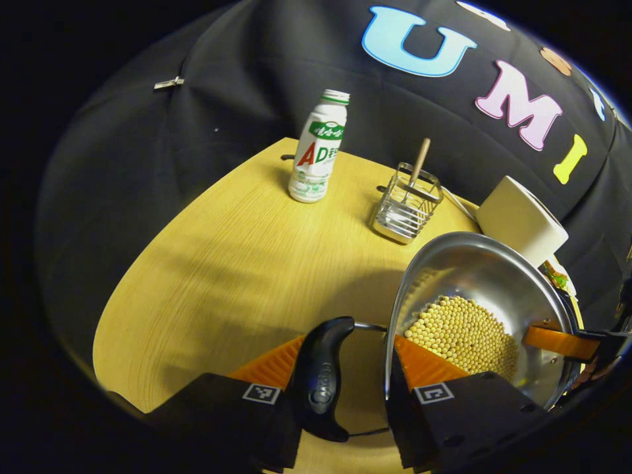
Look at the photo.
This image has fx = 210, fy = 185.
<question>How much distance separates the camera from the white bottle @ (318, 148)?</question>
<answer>10.2 inches.</answer>
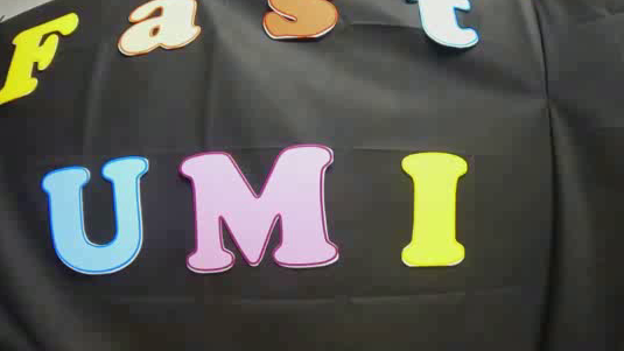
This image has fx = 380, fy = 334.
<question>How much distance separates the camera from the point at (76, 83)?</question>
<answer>35.4 inches.</answer>
